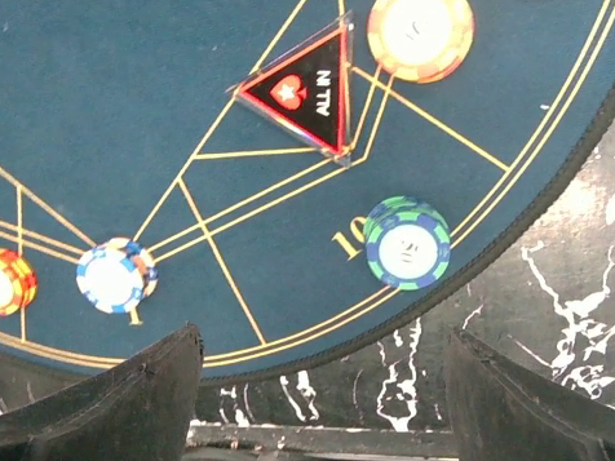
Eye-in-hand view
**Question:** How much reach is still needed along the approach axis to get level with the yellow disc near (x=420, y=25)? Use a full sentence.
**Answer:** Only counting the approach direction, the yellow disc near (x=420, y=25) is forward of the fingertip plane by 5.2in.

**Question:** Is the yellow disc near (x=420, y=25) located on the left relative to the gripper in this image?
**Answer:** No

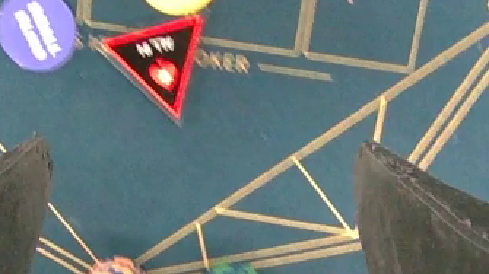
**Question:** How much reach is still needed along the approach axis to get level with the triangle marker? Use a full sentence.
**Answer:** Only counting the approach direction, the triangle marker is forward of the fingertip plane by 5.4in.

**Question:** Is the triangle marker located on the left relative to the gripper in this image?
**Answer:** Yes

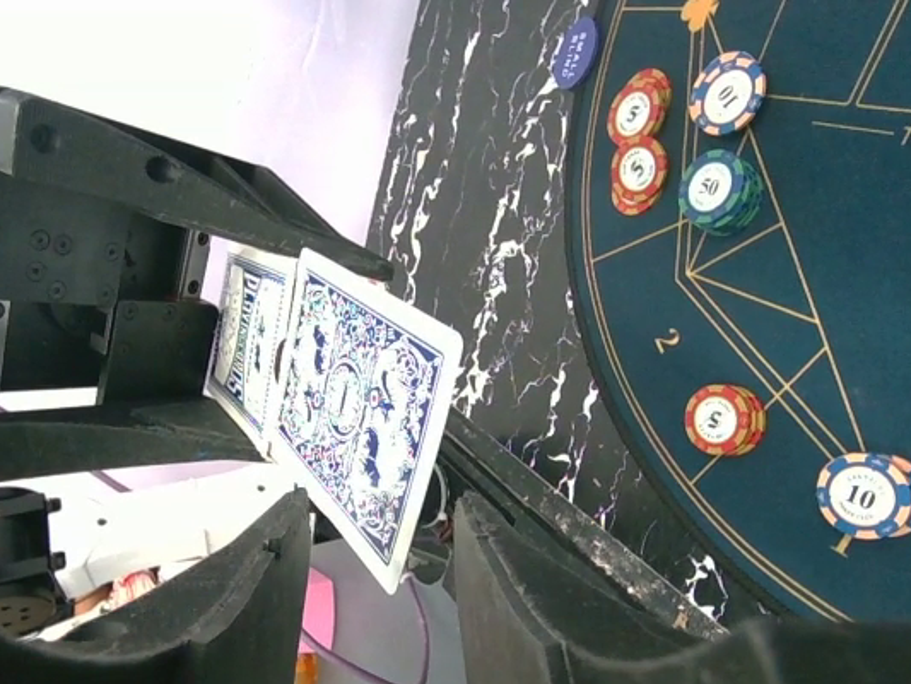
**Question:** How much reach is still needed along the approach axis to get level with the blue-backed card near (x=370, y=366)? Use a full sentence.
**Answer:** Only counting the approach direction, the blue-backed card near (x=370, y=366) is forward of the fingertip plane by 1.4in.

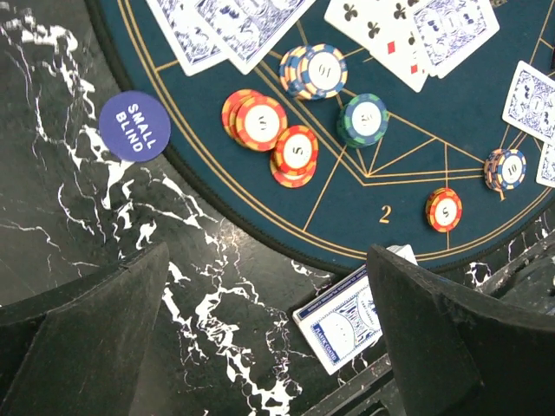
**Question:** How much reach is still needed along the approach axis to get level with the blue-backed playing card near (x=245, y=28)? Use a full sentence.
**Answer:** Only counting the approach direction, the blue-backed playing card near (x=245, y=28) is forward of the fingertip plane by 7.3in.

